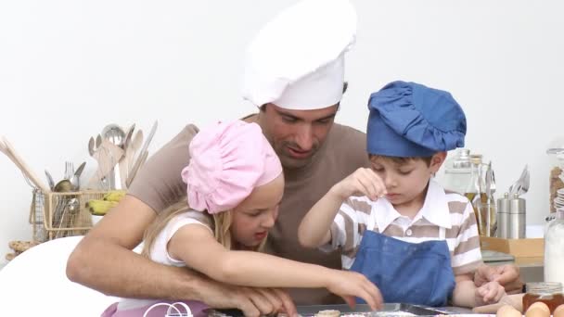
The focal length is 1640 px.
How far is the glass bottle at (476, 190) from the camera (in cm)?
539.7
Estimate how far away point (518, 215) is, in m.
5.26
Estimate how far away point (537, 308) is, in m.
3.44
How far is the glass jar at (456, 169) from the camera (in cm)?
557.2
